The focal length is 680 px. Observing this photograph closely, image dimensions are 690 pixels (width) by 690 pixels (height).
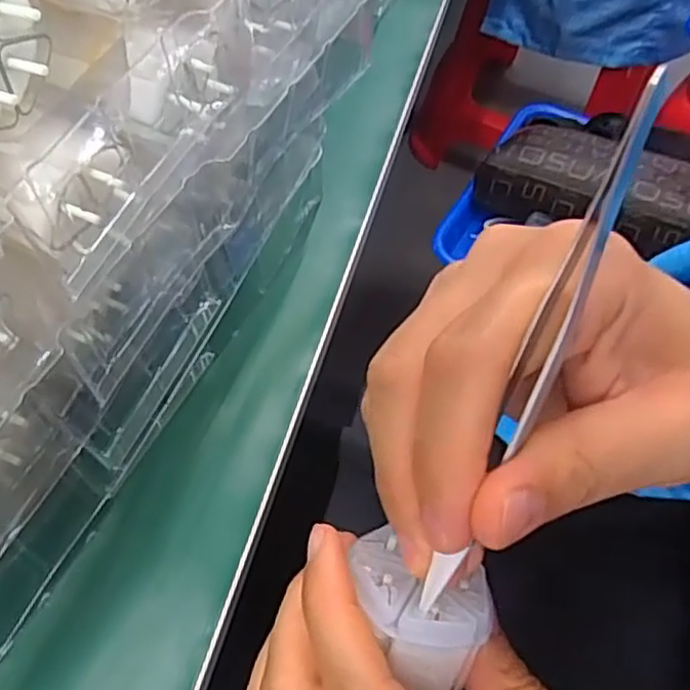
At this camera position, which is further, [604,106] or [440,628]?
[604,106]

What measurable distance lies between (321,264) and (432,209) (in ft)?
3.404

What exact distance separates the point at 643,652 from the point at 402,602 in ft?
0.522

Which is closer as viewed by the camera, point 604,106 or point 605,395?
point 605,395

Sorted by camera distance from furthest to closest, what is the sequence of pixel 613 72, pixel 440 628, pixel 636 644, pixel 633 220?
1. pixel 613 72
2. pixel 633 220
3. pixel 636 644
4. pixel 440 628

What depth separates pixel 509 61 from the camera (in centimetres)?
154.8

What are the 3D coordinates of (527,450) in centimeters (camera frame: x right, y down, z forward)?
(3.8, 2.3, 15.3)

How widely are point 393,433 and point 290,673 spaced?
0.069 m

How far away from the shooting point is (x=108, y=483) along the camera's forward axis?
0.199 metres

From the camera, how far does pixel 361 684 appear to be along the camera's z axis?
0.156 metres

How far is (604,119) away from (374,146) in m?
0.436

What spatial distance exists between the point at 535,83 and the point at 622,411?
1594 mm

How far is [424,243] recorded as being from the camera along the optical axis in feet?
4.065

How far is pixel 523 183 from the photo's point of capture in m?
0.631

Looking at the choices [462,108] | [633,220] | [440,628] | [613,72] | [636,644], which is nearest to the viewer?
[440,628]

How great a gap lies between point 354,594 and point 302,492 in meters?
0.228

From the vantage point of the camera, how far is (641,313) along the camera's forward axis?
16.6cm

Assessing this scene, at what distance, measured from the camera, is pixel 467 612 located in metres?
0.172

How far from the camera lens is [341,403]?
44.0 cm

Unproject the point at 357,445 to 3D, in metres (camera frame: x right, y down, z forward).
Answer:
(0.005, 0.059, 0.404)

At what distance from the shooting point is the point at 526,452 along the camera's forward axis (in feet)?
0.500

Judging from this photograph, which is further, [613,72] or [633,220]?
[613,72]

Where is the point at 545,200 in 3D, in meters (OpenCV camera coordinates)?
(0.171, -0.126, 0.630)
